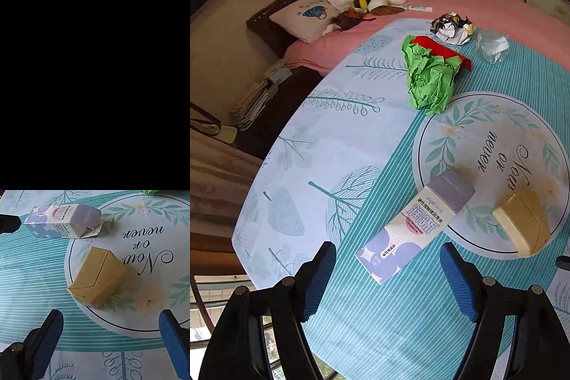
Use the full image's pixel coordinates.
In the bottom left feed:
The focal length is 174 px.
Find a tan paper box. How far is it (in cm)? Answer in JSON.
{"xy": [98, 276], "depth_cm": 17.0}
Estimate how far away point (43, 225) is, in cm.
21.8
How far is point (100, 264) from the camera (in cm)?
17.7
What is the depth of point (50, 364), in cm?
15.7
